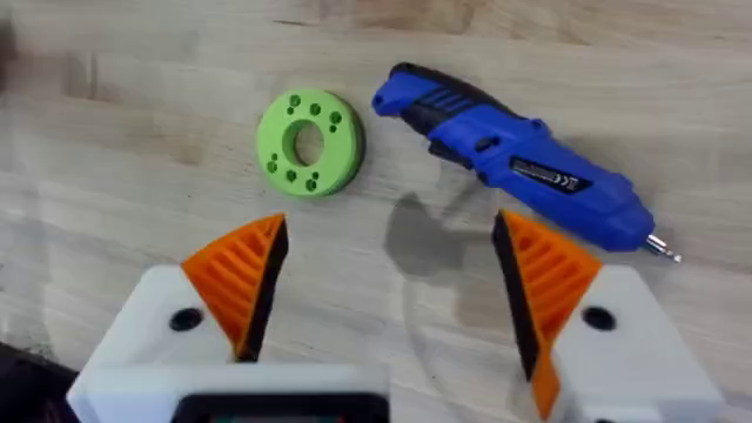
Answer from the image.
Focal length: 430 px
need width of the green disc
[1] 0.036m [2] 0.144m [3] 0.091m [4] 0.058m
3
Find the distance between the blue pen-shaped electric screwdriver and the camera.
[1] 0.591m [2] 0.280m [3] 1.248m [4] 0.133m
2
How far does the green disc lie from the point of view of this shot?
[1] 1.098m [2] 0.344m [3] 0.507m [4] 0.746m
2
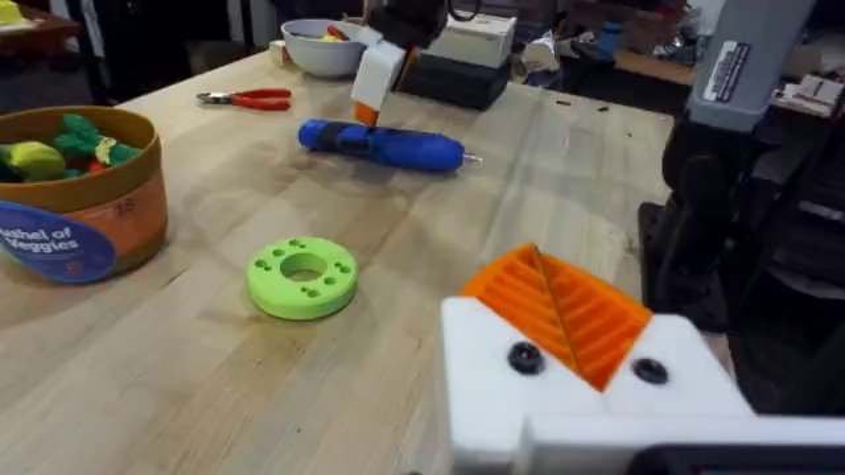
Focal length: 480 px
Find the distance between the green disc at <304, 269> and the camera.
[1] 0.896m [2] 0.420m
2
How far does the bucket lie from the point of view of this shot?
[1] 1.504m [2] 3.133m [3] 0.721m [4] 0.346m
4
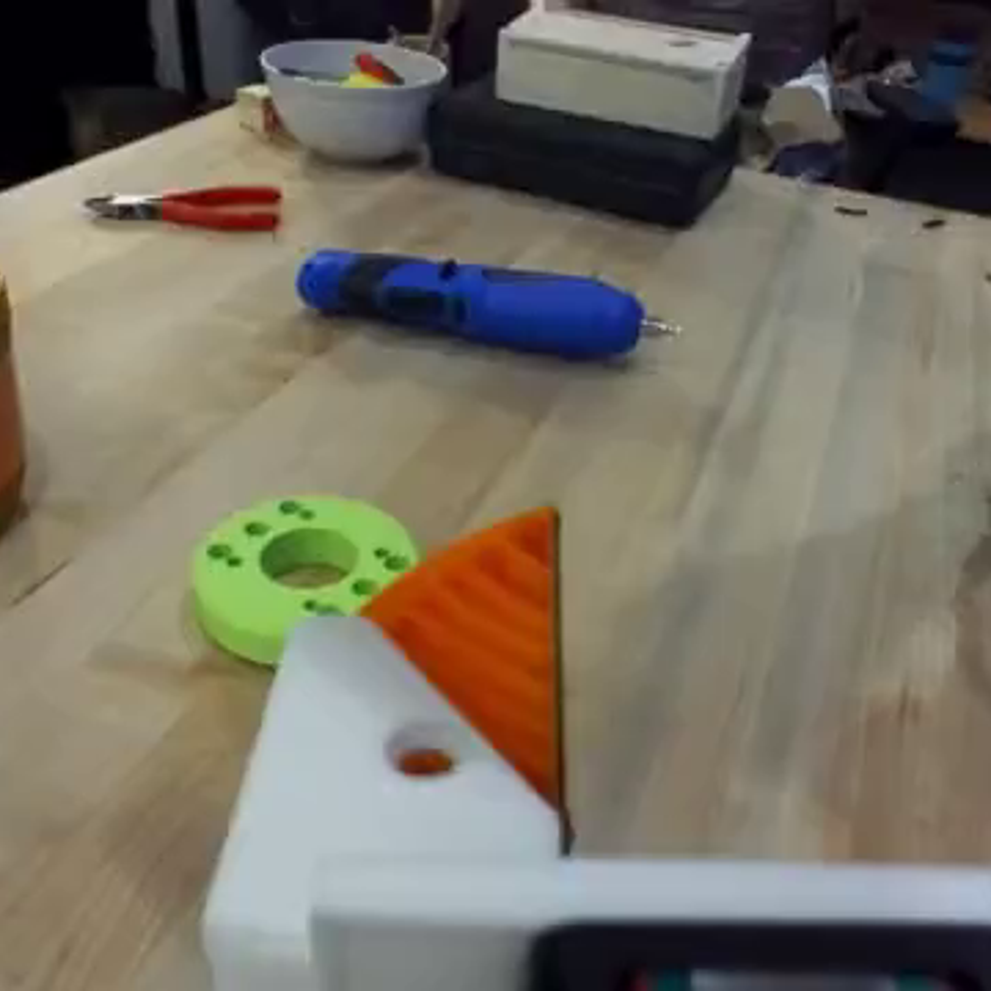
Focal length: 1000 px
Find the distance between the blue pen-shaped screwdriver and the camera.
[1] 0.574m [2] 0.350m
1
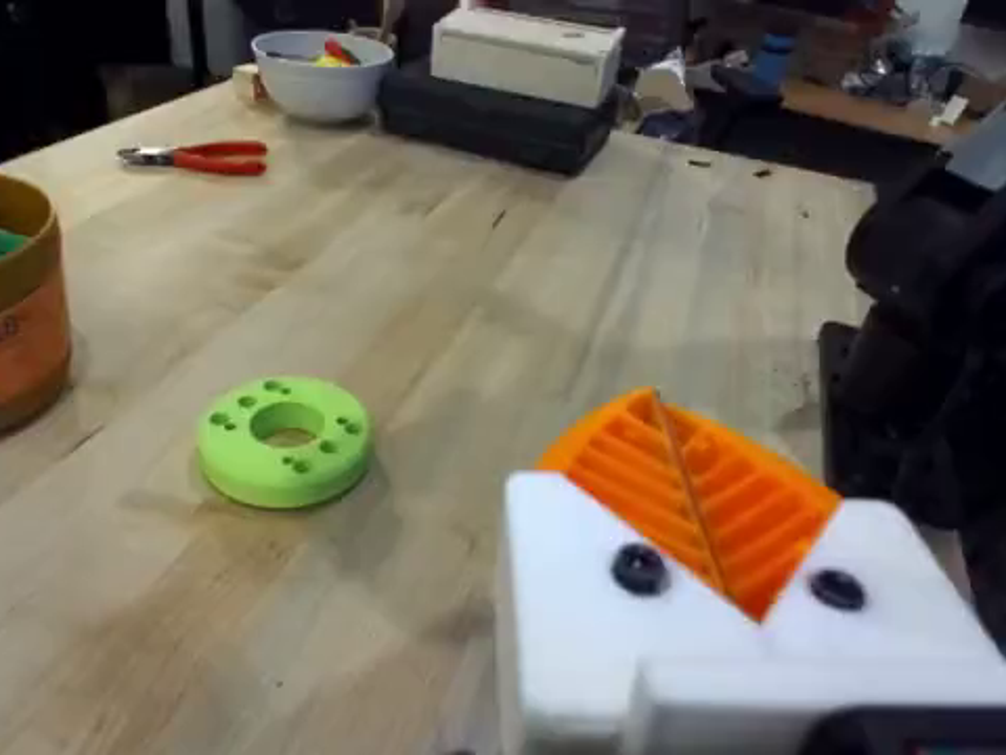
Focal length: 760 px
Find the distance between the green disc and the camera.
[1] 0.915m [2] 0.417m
2
